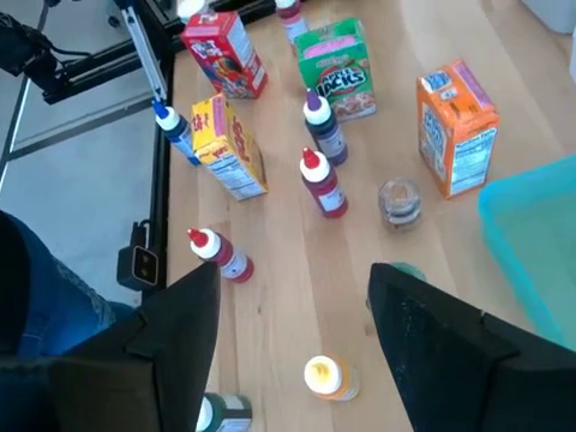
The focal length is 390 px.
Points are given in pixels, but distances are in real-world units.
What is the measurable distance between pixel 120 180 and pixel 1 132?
120.5cm

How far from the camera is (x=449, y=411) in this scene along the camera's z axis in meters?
0.072

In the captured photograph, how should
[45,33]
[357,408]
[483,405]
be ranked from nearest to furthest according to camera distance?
[483,405] → [357,408] → [45,33]

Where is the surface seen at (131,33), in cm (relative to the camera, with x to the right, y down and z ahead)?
(-26.0, -30.4, 62.4)

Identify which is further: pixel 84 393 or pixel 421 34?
pixel 421 34

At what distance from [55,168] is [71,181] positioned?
18.6 centimetres

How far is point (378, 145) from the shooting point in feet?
1.592

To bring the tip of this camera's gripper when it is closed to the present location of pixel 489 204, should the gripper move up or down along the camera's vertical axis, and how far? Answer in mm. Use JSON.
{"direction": "up", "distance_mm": 28}

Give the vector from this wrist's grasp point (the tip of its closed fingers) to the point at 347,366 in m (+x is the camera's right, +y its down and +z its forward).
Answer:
(0.047, 0.111, 0.227)

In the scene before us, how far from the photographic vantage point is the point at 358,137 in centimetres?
50.0

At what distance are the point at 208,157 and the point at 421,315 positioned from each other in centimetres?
36.7

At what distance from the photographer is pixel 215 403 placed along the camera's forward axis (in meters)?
0.337

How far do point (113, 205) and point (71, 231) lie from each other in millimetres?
246

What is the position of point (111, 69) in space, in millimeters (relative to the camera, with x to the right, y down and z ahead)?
(-346, -287, 733)

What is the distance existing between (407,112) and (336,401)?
343mm

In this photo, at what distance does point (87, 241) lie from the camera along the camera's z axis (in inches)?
67.95

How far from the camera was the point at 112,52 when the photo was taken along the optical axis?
2.419 feet

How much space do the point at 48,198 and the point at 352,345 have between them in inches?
79.96

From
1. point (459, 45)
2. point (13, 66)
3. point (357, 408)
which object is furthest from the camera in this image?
point (13, 66)

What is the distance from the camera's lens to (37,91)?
7.926 ft

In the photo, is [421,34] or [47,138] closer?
[421,34]

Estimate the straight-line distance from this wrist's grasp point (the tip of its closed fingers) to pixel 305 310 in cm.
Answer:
32.8

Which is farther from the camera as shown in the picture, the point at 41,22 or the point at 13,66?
the point at 41,22

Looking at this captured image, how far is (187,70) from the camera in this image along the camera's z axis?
67.1cm

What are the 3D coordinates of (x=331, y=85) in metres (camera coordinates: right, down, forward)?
(0.050, -0.151, 0.454)

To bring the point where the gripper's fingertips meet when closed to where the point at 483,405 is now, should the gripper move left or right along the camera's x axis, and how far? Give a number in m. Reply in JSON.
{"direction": "right", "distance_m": 0.028}

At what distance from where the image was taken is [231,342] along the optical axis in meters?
0.436
